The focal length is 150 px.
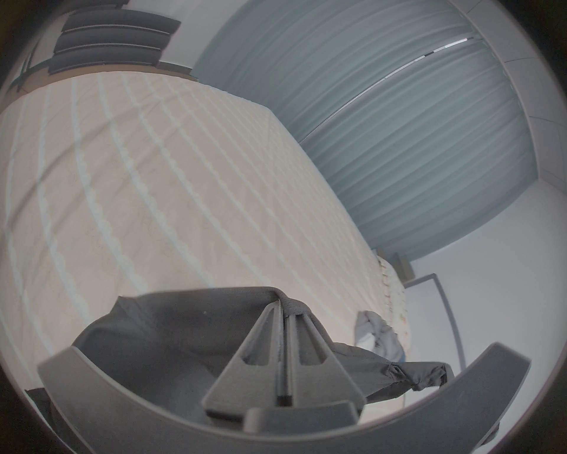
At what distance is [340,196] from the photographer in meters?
1.373

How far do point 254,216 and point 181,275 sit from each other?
19.9cm

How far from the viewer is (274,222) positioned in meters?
0.382

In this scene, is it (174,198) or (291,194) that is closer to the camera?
(174,198)

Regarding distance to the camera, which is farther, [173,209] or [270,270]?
[270,270]

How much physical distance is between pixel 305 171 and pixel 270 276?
2.123ft

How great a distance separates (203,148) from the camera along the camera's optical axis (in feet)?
1.021

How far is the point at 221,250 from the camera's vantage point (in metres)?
0.243

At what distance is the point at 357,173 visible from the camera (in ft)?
3.994

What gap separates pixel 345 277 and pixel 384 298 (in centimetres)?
60.1

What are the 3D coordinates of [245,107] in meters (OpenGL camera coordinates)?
(-0.189, 0.600, -0.641)

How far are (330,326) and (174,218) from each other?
423 mm

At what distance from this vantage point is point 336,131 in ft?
3.652

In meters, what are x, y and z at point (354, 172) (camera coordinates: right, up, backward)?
(0.622, 0.473, -1.225)

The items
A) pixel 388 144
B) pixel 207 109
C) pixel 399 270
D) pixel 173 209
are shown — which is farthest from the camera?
pixel 399 270

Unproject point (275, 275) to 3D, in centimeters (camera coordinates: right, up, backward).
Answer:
(-1.4, -9.9, -30.3)

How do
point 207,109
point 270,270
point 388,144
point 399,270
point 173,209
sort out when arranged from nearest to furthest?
1. point 173,209
2. point 270,270
3. point 207,109
4. point 388,144
5. point 399,270

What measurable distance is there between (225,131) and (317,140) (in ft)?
3.383

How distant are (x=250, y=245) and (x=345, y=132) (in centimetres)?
127.9

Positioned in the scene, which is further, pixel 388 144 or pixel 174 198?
pixel 388 144

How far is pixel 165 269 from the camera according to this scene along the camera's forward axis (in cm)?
16.6

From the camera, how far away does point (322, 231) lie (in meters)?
0.576

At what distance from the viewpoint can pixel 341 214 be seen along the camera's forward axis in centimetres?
90.5
